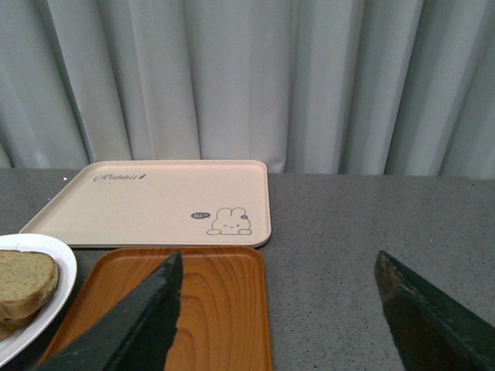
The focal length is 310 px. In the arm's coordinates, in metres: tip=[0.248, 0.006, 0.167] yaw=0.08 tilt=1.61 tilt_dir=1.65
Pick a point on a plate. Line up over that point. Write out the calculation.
Plate: at (58, 270)
Where the gripper would land: below the image
Error right in the image: about -0.249 m
Error up in the image: about 0.208 m
Image right, in the arm's axes = (cos(yaw), sin(yaw)) = (cos(0.08), sin(0.08)) = (0.997, 0.080)
Image up, in the arm's axes = (-sin(yaw), cos(yaw)) = (-0.080, 0.997)
Move = error right * image right + error up * image up = -0.249 * (0.997, 0.080) + 0.208 * (-0.080, 0.997) = (-0.265, 0.187) m
Goal = tip + move = (0.248, 0.006) + (-0.265, 0.187) = (-0.017, 0.193) m
Length of the move = sqrt((-0.265)^2 + 0.187^2) = 0.324 m
Lined up before moving (within 0.02 m)? 0.324 >= 0.02, so no
